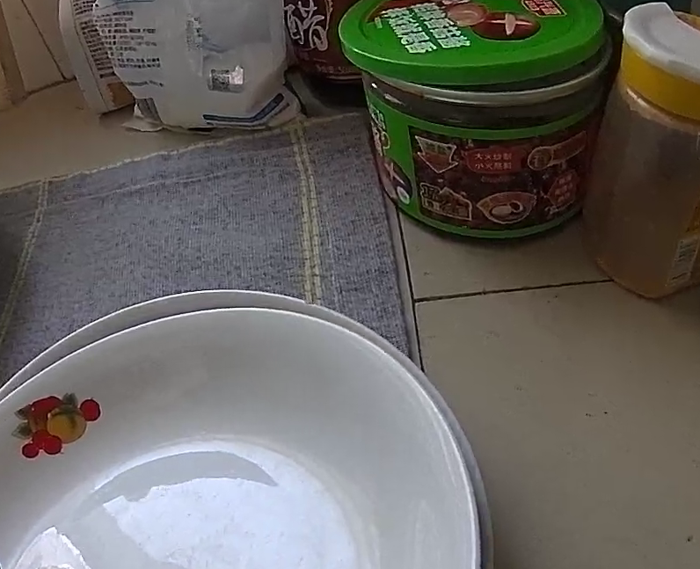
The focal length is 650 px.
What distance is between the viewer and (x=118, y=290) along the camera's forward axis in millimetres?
273

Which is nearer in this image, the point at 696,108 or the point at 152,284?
the point at 696,108

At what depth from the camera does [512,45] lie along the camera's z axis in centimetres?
20.8

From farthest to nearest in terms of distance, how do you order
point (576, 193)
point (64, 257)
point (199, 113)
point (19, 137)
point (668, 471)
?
point (19, 137), point (199, 113), point (64, 257), point (576, 193), point (668, 471)

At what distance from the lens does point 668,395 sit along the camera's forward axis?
0.679ft

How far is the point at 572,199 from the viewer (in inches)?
9.80

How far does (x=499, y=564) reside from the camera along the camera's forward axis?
0.177 m

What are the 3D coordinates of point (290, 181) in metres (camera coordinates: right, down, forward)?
(-0.026, -0.048, 0.301)

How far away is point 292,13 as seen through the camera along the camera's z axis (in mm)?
302

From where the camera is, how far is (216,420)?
0.564 ft

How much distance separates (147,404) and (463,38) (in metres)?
0.161

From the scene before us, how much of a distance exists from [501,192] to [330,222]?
7.7 centimetres

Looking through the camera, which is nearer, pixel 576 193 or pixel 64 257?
pixel 576 193

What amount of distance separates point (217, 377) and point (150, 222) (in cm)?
14.6

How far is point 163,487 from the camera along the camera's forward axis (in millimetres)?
168

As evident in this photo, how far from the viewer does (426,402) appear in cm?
14.7

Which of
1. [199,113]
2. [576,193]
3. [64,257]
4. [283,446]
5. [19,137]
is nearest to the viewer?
[283,446]

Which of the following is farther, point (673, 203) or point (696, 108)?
point (673, 203)

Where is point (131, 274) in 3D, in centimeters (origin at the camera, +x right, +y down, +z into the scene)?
(-9.5, -0.6, 27.7)

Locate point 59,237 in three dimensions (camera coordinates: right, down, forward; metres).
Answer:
(-0.143, -0.027, 0.305)

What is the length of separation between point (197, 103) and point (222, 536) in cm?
22.9

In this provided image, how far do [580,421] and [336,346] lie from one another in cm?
9.4

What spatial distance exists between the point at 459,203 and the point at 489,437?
0.089 metres
